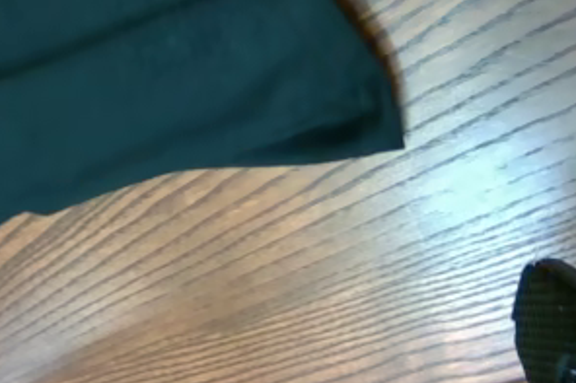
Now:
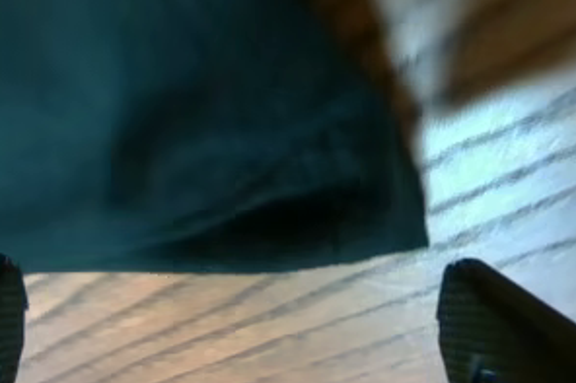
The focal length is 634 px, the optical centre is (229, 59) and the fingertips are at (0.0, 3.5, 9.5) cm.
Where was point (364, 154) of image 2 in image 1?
[372, 95]
